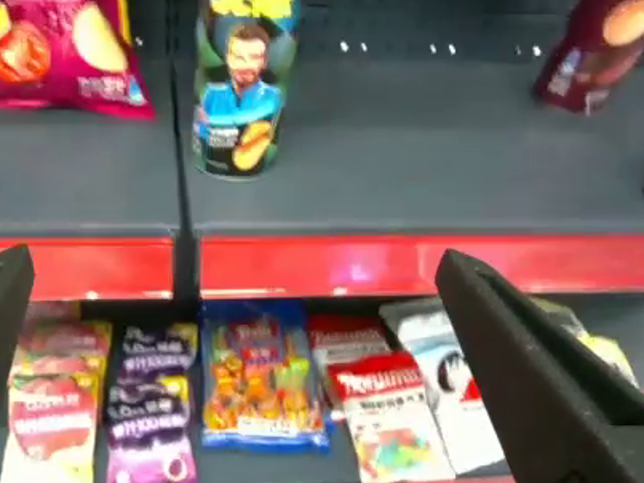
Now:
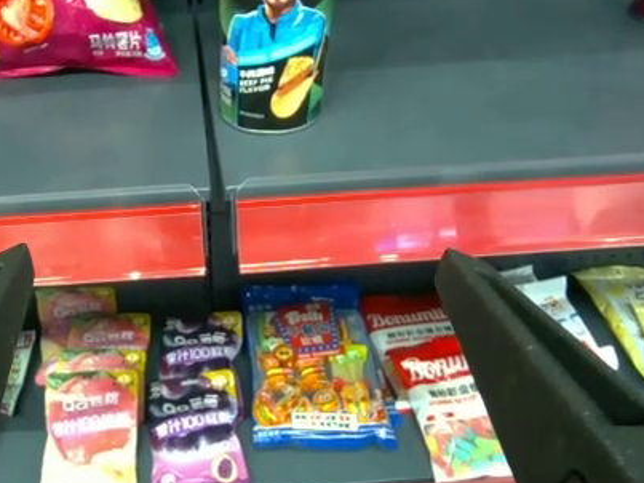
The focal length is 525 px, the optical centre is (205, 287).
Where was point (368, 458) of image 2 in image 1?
[304, 461]
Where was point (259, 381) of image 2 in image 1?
[210, 388]
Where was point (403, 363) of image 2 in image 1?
[339, 377]
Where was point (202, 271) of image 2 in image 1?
[167, 294]
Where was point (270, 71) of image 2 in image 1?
[235, 132]
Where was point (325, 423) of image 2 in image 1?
[267, 428]
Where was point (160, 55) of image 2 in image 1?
[141, 101]
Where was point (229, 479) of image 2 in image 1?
[178, 477]
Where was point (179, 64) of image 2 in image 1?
[156, 108]
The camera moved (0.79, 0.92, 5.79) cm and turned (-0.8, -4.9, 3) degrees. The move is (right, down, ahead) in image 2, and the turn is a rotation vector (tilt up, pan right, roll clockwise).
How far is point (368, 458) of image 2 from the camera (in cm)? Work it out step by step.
Same point in image 1: (304, 461)
Lens distortion: small
Corrected for the turn = (304, 461) rotated by (0.8, 4.9, -3) degrees = (360, 450)
Shift in x = 360 - 368 = -8 px, too small to triangulate
Estimated depth ≈ 59.1 cm
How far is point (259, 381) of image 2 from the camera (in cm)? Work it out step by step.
Same point in image 1: (210, 388)
Lens distortion: small
Corrected for the turn = (210, 388) rotated by (0.8, 4.9, -3) degrees = (260, 379)
Shift in y = 379 - 381 = -2 px, too small to triangulate
Estimated depth ≈ 63.2 cm
